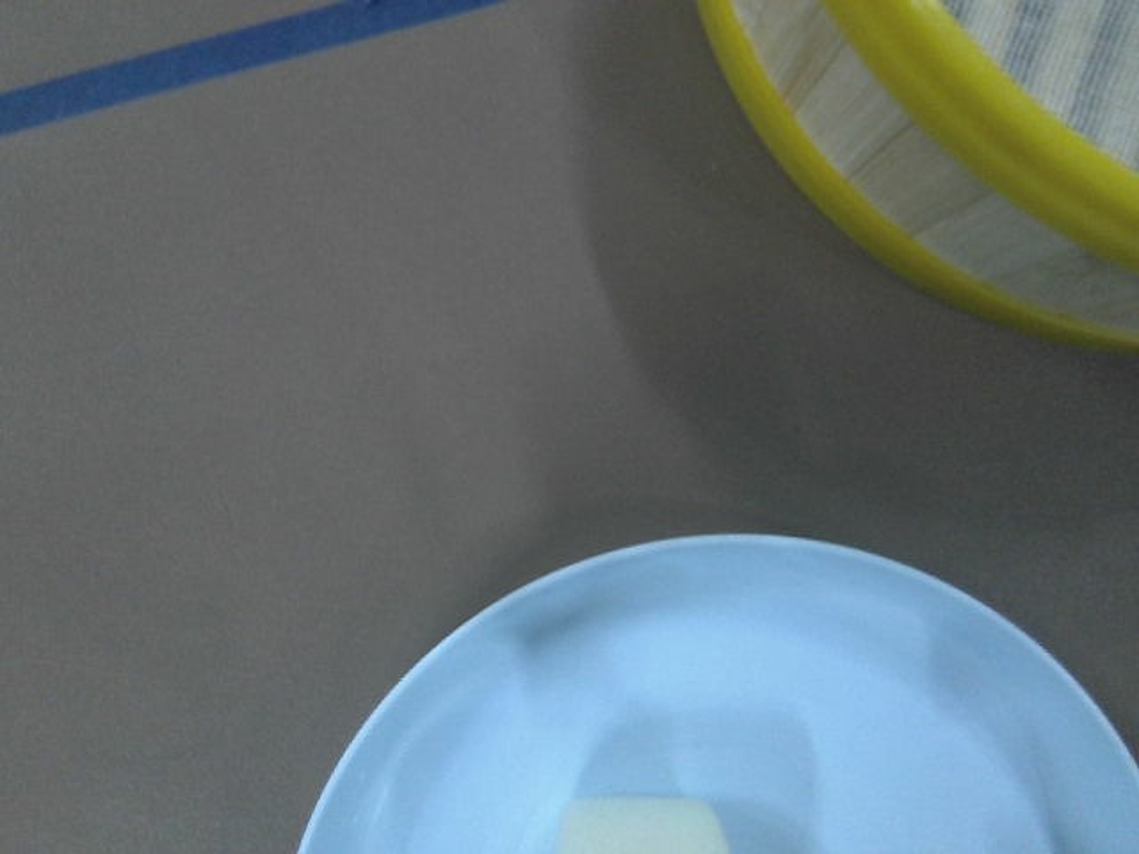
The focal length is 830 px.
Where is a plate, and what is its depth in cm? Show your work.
Pixel: (534, 710)
Edge pixels: (388, 694), (1088, 694)
Apparent span = 1088 - 388 = 700 px
Physical span: about 13.9 cm
Distance = focal length * physical span / apparent span = 830 * 13.9 / 700 = 16.5 cm
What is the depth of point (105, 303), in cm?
18.6
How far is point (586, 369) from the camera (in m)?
0.19
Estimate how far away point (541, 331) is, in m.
0.19
